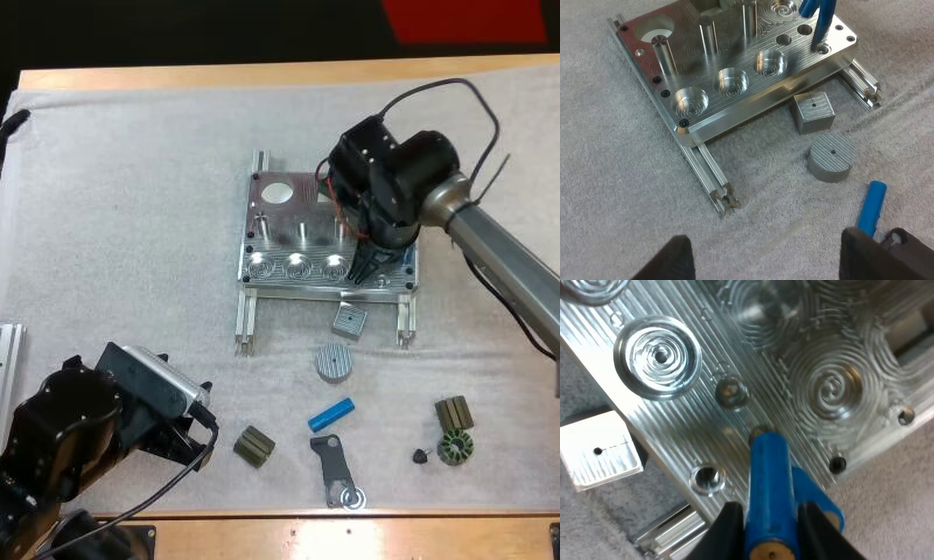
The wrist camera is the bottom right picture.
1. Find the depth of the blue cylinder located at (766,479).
11.8 cm
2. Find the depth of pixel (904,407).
20.1 cm
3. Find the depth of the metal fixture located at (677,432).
18.0 cm
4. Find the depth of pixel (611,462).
20.5 cm
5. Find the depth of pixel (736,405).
18.2 cm
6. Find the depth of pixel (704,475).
18.8 cm
